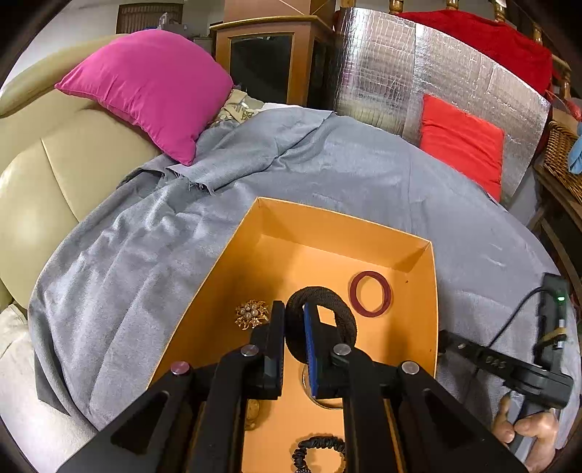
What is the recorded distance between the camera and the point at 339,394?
65 millimetres

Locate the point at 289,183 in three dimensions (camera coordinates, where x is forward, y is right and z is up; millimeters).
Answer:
(418, -1, 128)

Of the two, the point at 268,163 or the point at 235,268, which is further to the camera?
the point at 268,163

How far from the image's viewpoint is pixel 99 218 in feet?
0.934

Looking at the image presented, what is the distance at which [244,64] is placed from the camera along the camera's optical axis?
0.652 meters

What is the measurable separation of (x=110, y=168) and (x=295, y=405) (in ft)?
1.569

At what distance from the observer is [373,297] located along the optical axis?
22.9 cm

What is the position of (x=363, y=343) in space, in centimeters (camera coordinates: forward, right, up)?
(19.6, 7.1, -9.1)

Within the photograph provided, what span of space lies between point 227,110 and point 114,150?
30.8 centimetres

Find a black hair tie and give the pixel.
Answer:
[323,320]

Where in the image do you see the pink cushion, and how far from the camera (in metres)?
(152, 98), 0.283 metres

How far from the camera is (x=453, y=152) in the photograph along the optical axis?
1.945 ft

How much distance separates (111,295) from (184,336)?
0.155m

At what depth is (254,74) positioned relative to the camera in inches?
26.60

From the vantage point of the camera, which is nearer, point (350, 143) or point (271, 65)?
point (350, 143)

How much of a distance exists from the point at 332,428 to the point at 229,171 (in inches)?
16.68

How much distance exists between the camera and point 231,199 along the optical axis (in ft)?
1.211

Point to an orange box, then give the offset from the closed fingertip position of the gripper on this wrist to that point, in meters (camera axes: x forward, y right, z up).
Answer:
(327, 222), offset (0.107, 0.040, 0.065)

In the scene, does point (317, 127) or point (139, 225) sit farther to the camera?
point (317, 127)

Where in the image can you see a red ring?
[370,294]

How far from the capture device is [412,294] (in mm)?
216
